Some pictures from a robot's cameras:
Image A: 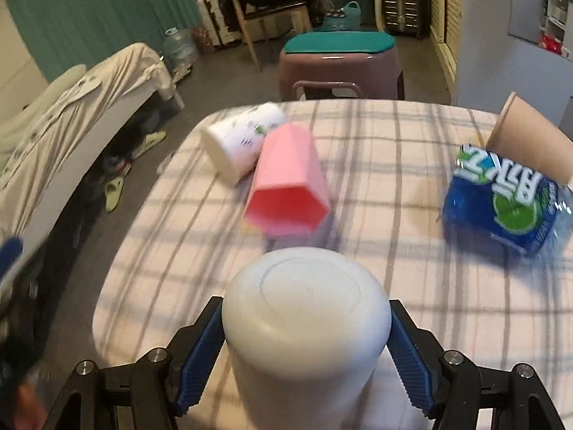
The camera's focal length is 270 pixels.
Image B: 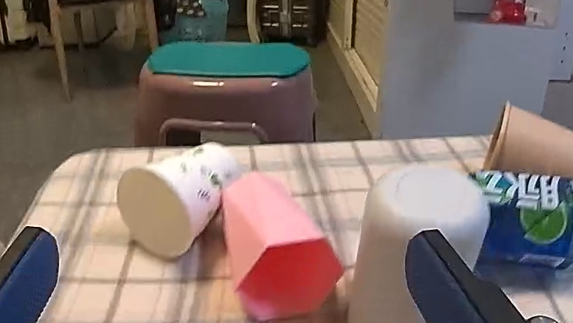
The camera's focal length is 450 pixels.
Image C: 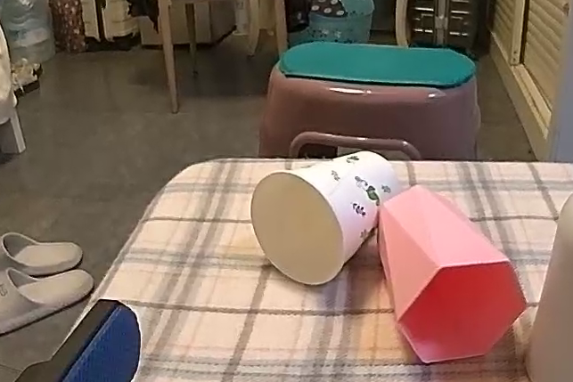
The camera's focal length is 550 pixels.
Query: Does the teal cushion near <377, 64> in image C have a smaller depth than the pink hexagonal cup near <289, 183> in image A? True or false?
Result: false
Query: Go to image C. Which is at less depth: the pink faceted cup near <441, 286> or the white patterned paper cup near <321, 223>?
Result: the pink faceted cup
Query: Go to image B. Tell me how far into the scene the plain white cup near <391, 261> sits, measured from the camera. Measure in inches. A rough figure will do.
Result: 8 inches
